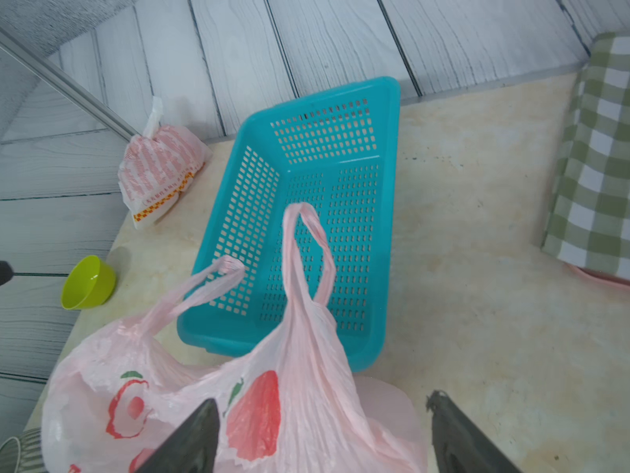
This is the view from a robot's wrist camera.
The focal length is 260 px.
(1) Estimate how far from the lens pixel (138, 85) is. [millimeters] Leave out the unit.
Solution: 606
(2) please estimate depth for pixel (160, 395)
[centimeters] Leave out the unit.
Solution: 20.8
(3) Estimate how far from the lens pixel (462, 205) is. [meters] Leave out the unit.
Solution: 0.340
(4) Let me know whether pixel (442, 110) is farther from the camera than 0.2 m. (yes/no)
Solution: Yes.
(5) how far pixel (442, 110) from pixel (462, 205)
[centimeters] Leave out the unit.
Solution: 16.3
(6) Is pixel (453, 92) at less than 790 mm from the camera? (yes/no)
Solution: Yes.
